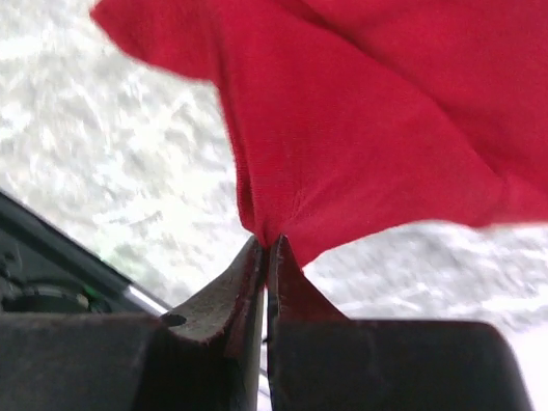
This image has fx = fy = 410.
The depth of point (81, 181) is 22.6 cm.
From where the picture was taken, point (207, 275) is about 27.8 cm away.
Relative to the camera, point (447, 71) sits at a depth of 18.9 cm.
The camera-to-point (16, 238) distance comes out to 24.5 cm.
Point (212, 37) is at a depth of 17.0 cm.
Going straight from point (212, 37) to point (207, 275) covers 16.0 cm.
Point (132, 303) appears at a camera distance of 28.9 cm.
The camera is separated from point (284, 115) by 18.3 cm.
